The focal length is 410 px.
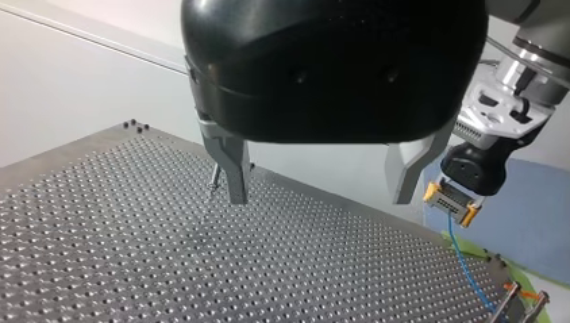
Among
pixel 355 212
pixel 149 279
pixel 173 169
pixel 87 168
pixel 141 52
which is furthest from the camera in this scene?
pixel 141 52

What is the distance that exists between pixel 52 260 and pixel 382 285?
43.0 cm

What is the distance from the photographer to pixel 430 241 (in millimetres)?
782

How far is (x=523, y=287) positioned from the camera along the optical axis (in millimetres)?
725

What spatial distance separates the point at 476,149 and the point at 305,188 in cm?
40.3

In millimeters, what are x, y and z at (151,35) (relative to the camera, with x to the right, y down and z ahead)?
(-498, -470, 1563)

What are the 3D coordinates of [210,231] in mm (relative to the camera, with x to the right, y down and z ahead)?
(-108, 101, 590)

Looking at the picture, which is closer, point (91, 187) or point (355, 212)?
point (91, 187)

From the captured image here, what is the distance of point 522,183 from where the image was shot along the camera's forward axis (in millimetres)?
1103

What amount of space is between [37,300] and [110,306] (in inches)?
2.61

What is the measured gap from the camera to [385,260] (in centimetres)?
66.7

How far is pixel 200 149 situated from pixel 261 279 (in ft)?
1.311

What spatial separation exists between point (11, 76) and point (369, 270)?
1.491 metres

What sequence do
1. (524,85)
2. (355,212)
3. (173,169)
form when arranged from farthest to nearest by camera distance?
(355,212) > (173,169) > (524,85)

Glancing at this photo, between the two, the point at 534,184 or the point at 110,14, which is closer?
the point at 534,184

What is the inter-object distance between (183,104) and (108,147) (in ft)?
2.118

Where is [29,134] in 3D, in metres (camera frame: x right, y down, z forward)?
(-0.962, -0.101, 1.562)

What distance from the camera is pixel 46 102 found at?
1497 millimetres

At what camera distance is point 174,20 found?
1524 mm

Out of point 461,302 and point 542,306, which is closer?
point 542,306

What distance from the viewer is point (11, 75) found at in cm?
149.3

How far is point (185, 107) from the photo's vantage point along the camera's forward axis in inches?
53.56

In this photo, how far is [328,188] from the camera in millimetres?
1315
